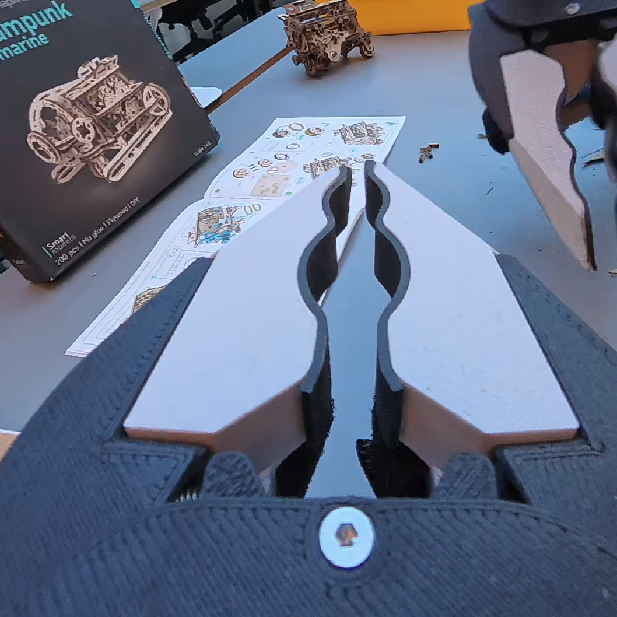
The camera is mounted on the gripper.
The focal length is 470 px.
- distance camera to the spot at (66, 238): 34.7 cm
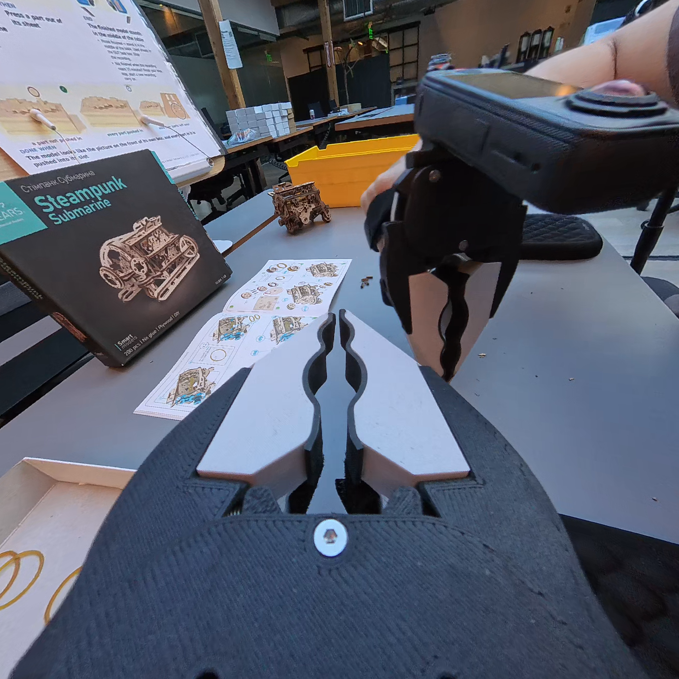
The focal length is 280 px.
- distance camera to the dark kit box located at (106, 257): 28.9 cm
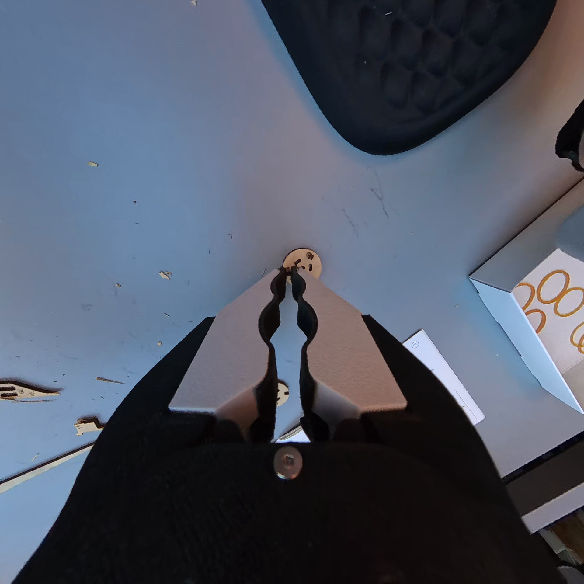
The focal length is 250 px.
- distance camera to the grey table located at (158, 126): 12.6 cm
